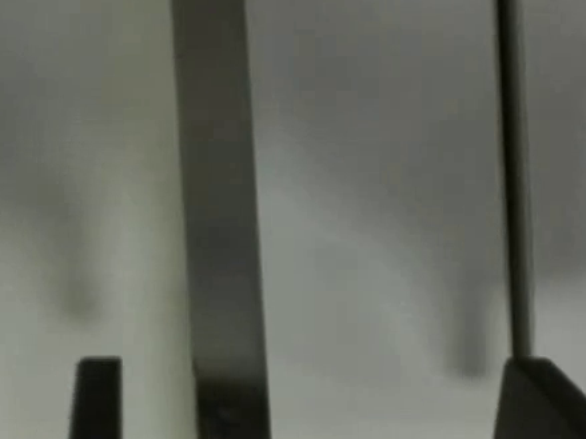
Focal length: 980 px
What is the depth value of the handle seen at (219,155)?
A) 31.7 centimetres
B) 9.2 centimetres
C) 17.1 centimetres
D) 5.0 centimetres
C
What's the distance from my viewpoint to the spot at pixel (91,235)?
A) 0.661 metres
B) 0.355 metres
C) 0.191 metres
C
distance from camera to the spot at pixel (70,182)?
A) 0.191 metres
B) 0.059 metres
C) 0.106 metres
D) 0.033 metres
A
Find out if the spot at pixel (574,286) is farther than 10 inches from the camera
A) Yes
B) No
B
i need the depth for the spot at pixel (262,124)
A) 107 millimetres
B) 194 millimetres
B
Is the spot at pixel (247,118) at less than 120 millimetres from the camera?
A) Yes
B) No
B
